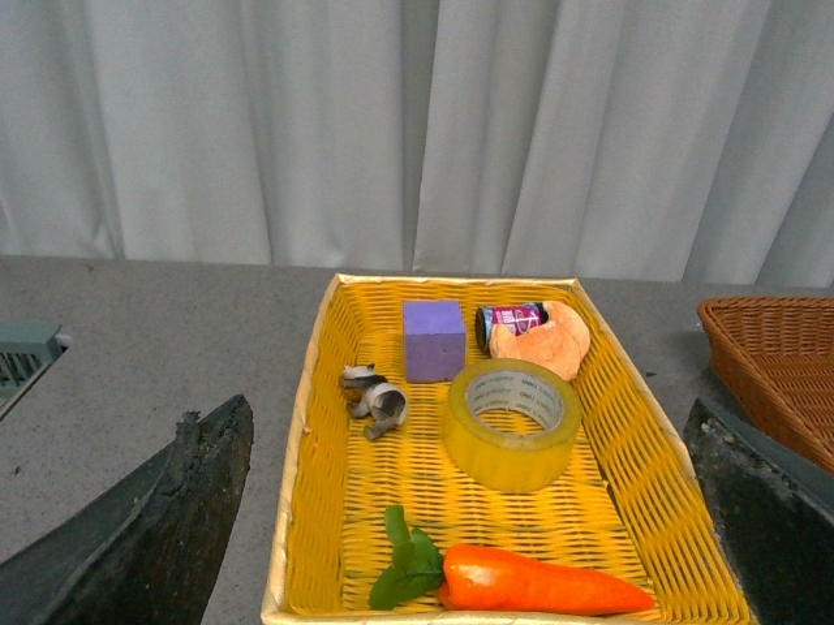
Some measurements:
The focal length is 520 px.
### Before approaching the yellow basket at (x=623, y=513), how far must I move horizontally and vertically to be lined up in cm?
15.1 centimetres to the right / 26.4 centimetres down

### Tell me whether the hand should shift up or down, as the wrist camera sees it, to point at the wide yellowish translucent tape roll.
down

### Is the wide yellowish translucent tape roll left or right of the robot hand?
right

